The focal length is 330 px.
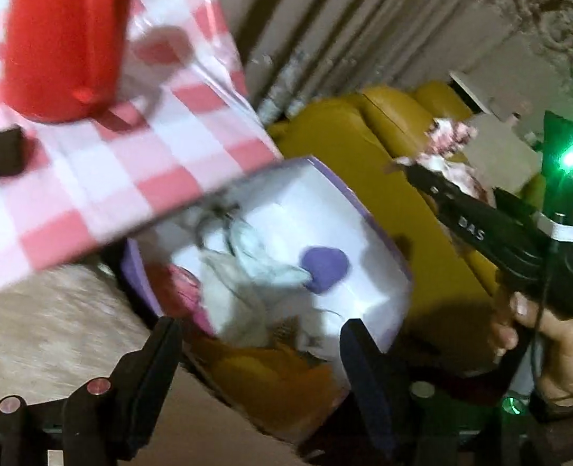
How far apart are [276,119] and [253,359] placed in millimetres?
1094

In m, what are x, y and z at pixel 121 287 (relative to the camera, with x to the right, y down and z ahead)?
(-0.149, 0.050, 0.267)

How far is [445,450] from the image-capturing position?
0.169 feet

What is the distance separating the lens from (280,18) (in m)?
0.78

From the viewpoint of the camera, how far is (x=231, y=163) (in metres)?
0.33

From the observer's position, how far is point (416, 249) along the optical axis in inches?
27.61

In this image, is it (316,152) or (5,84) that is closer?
(5,84)

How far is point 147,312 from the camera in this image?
0.816 ft

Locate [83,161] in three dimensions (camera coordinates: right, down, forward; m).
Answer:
(-0.177, -0.065, 0.242)

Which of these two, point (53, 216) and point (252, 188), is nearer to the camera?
point (53, 216)

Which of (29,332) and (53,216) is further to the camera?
(53,216)

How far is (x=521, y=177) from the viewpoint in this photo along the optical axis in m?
0.86

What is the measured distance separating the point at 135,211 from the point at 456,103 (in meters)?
1.32

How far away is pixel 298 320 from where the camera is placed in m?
0.35

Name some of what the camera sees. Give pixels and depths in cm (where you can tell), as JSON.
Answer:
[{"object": "white box", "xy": [350, 212], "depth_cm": 47.3}, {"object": "orange mesh pouch", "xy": [265, 371]}]

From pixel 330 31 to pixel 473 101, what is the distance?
77.0cm

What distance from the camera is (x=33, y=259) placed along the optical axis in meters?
0.18

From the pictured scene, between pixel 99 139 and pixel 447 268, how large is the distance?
0.70 m
